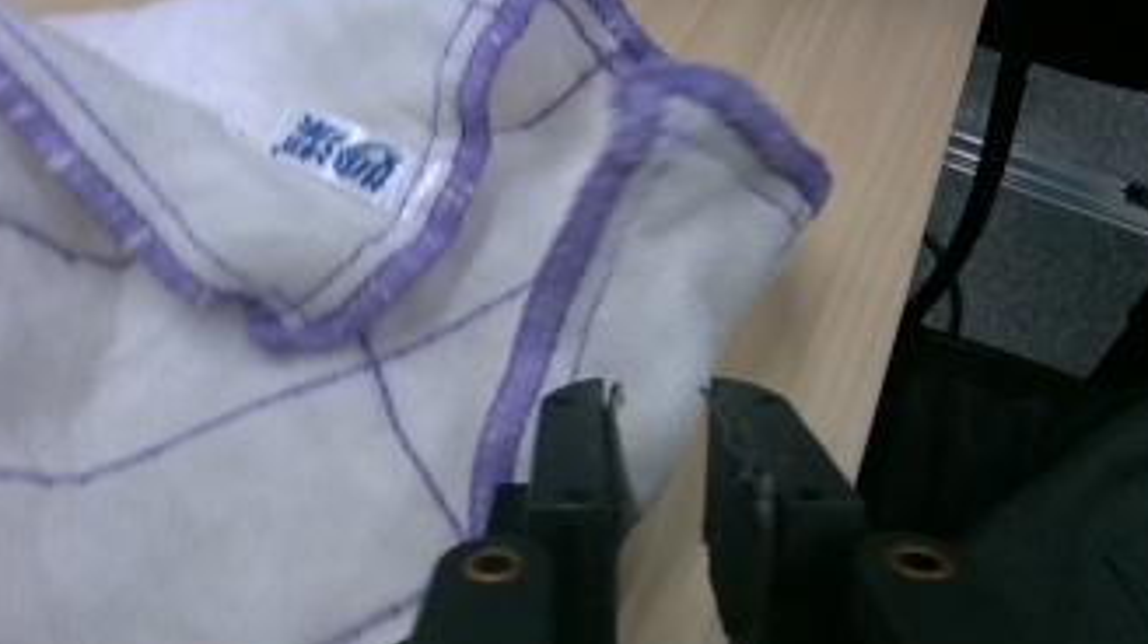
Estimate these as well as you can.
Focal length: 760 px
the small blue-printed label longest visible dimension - 1in
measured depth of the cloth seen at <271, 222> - 6in
